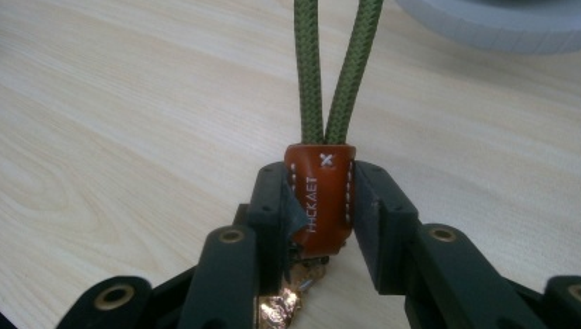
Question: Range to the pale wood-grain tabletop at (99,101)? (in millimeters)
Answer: about 212 mm

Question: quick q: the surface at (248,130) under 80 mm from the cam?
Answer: no

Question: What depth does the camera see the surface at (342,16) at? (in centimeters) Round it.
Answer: about 20 cm

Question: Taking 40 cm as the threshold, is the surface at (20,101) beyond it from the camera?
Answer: no

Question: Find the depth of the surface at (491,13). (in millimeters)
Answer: about 165 mm

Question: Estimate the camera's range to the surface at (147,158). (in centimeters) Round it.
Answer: about 19 cm

